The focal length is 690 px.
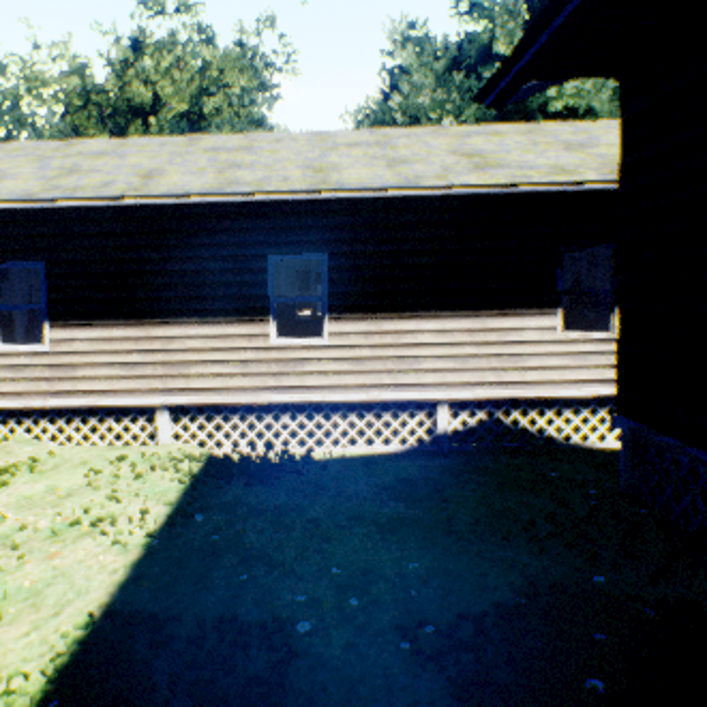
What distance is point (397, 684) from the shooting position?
3.83 m

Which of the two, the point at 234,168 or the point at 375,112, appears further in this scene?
the point at 375,112

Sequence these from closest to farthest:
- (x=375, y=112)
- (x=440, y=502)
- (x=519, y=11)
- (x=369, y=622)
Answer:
(x=369, y=622) → (x=440, y=502) → (x=375, y=112) → (x=519, y=11)

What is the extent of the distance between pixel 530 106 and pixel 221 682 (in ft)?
247

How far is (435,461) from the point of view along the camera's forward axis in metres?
8.60

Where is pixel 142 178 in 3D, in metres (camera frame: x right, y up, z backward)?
(-3.70, 3.06, -11.67)

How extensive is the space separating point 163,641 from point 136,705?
0.59 metres

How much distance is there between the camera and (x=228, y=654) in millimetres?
4042

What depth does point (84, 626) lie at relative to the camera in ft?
14.4

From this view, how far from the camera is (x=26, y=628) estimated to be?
14.3 ft

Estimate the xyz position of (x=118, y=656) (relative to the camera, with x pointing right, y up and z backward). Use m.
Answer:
(-1.42, -1.82, -4.04)

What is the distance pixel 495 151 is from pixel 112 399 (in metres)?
8.61

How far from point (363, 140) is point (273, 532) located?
11.1m

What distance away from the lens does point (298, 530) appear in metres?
6.21

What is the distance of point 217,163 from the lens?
12896 mm

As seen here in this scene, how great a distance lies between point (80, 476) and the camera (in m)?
7.99

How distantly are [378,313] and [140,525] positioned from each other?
675 centimetres

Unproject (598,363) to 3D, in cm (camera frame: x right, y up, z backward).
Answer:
(423, -16, -1235)

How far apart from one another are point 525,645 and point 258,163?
414 inches

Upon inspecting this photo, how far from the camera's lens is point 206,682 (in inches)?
148

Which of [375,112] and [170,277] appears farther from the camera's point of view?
[375,112]

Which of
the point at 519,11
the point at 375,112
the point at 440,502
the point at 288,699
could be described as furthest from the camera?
the point at 519,11

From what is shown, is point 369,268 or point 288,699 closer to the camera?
point 288,699
